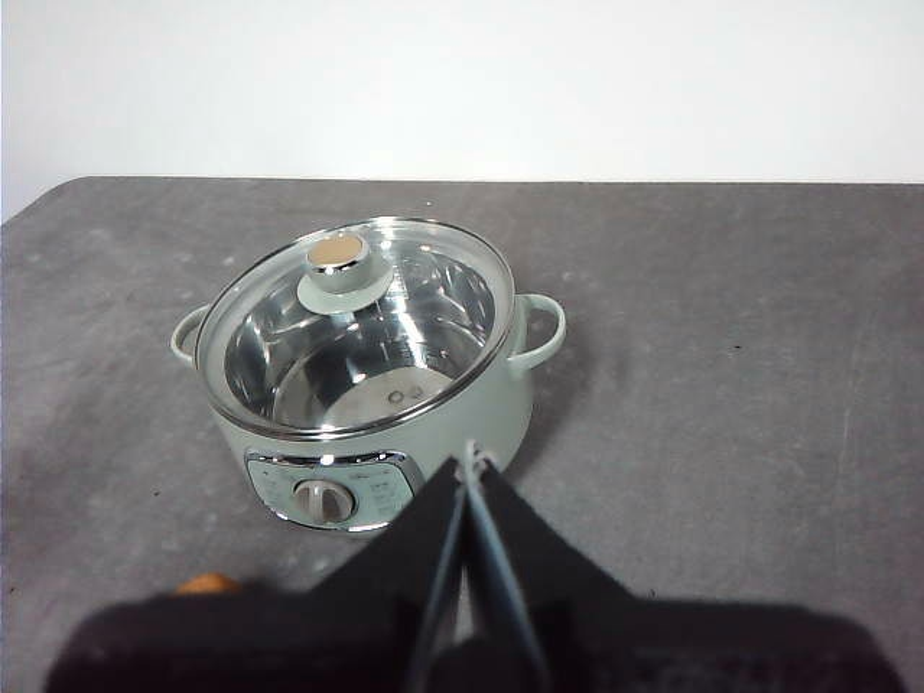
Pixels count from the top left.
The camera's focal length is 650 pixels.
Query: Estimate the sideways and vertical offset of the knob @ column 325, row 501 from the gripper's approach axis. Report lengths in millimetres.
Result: Left: 96mm; down: 176mm.
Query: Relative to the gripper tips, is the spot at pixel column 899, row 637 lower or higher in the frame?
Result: Lower.
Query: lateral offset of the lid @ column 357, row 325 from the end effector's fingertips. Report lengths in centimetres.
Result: Left: 10.0cm.
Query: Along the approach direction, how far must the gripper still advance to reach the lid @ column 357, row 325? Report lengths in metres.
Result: 0.418m.
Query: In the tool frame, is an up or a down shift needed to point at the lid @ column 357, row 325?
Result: Down.
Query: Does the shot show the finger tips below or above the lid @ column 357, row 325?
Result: Below.
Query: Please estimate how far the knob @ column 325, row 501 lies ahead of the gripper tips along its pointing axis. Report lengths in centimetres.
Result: 24.3cm.
